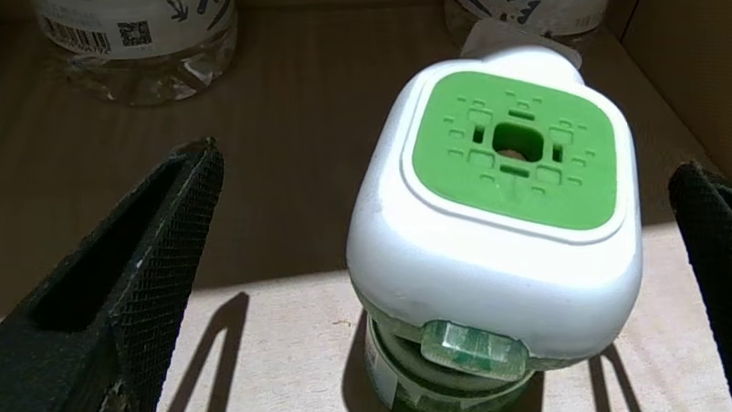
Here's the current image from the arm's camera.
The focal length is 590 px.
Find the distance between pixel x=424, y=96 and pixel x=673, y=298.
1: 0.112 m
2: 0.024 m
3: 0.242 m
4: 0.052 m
1
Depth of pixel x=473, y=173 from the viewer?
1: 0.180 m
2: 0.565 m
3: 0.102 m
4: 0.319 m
3
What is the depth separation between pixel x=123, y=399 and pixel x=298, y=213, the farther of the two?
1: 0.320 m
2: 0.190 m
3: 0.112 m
3
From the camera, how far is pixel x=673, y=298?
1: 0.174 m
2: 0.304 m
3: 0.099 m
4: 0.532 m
1
